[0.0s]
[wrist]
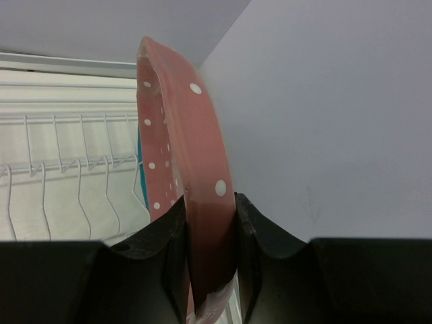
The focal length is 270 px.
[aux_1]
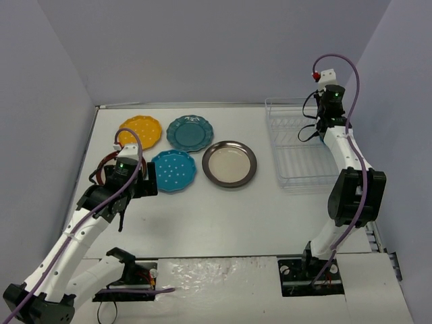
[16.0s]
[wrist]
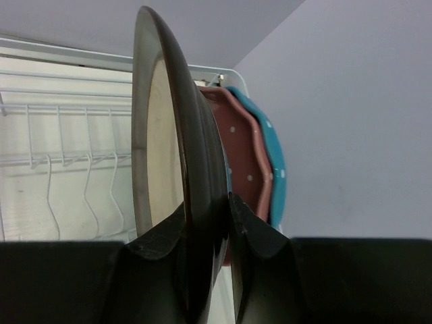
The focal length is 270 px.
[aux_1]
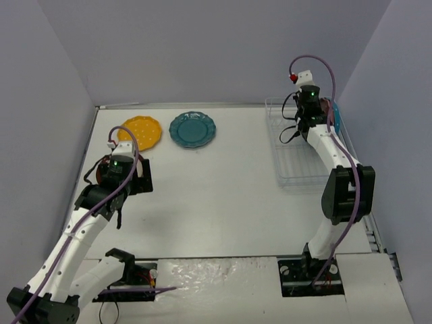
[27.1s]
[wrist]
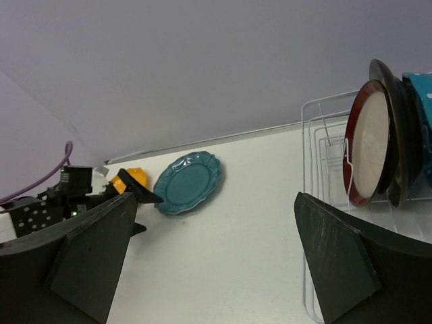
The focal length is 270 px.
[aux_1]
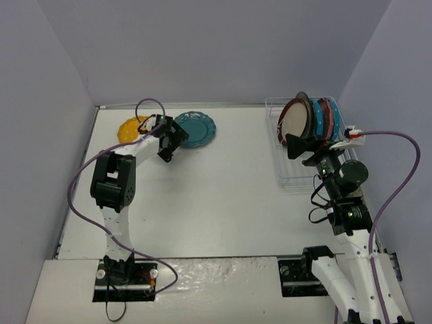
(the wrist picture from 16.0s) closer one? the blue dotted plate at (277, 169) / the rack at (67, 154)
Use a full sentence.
Between the blue dotted plate at (277, 169) and the rack at (67, 154), the one more in the foreground is the blue dotted plate.
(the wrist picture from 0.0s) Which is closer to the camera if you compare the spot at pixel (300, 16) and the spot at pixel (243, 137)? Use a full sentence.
Between the spot at pixel (300, 16) and the spot at pixel (243, 137), the one closer to the camera is the spot at pixel (300, 16).
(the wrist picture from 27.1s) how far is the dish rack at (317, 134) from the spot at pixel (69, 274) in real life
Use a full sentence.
Between the spot at pixel (69, 274) and the dish rack at (317, 134), the distance is 0.621m.
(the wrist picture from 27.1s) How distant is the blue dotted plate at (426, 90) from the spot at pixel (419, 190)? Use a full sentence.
Measured in 3D, the distance from the spot at pixel (419, 190) to the blue dotted plate at (426, 90) is 0.193m.
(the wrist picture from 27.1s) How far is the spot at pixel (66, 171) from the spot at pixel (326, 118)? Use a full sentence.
The spot at pixel (326, 118) lies at a distance from the spot at pixel (66, 171) of about 0.579m.
